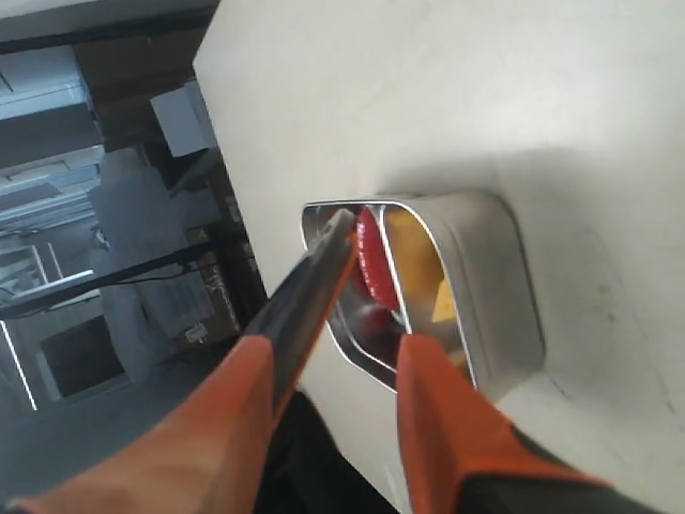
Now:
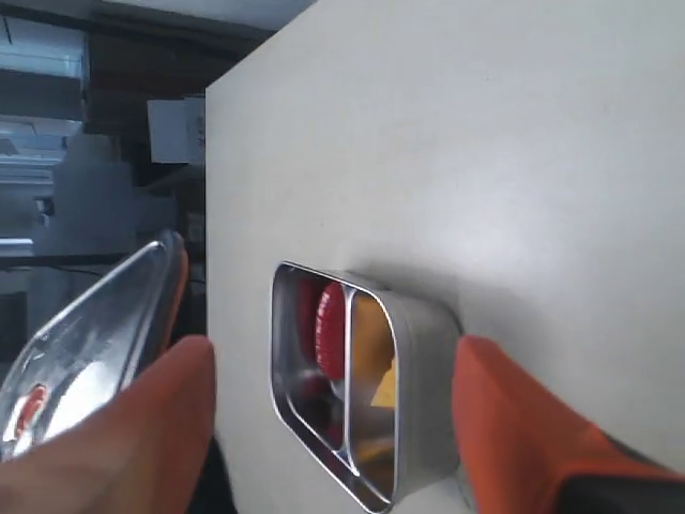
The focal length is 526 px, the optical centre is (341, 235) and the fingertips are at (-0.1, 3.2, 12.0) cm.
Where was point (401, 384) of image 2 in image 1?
[455, 288]
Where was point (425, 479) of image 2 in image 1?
[512, 379]
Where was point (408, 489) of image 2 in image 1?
[495, 397]
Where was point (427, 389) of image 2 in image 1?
[487, 285]
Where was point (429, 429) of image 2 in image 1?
[502, 328]
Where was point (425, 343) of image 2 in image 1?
[471, 237]
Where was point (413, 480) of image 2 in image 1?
[498, 383]
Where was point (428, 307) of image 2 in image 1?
[467, 199]
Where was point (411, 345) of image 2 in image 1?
[456, 244]
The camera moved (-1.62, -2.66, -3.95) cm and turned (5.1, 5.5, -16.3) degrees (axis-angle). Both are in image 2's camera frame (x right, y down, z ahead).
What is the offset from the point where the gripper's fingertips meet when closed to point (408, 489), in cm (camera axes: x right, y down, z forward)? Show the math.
Match in image 1: (495, 397)
Lens distortion: small
Without the rotation = (495, 397) rotated by (-5.1, -5.5, 16.3) degrees = (388, 476)
Disparity in x = 388 − 408 = -20 px
Pixels from centre = 388 − 341 = 47 px
Depth = (focal length × move right − pixels from centre × move ahead) / disparity = (526 × (-1.62) − 47 × (-3.95)) / (-20) = (-852.12 − (-185.65)) / (-20) = -666.47 / (-20) = 33.3 cm
Right of the camera = (x − centre x) × depth / focal length = (408 − 341) × 33.3 / 526 = 4.2 cm
Down from the camera = (y − centre y) × depth / focal length = (489 − 235) × 33.3 / 526 = 16.1 cm
Offset = (right, down, depth) − fingertips = (4.2, 16.1, 33.3) − (-0.1, 3.2, 12.0) = (4.3, 12.9, 21.3) cm
Is that point where the fingertips would close? no
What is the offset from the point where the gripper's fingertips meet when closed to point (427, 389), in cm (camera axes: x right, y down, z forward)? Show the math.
Match in image 1: (487, 285)
Lens distortion: small
Without the rotation = (487, 285) rotated by (-5.1, -5.5, 16.3) degrees = (410, 363)
Disparity in y = 363 − 389 = -26 px
Pixels from centre = 363 − 235 = 128 px
Depth = (focal length × move down − pixels from centre × move ahead) / disparity = (526 × (-2.66) − 128 × (-3.95)) / (-26) = (-1399.16 − (-505.6)) / (-26) = -893.56 / (-26) = 34.4 cm
Right of the camera = (x − centre x) × depth / focal length = (427 − 341) × 34.4 / 526 = 5.6 cm
Down from the camera = (y − centre y) × depth / focal length = (389 − 235) × 34.4 / 526 = 10.1 cm
Offset = (right, down, depth) − fingertips = (5.6, 10.1, 34.4) − (-0.1, 3.2, 12.0) = (5.7, 6.9, 22.4) cm
Is that point where the fingertips would close? no
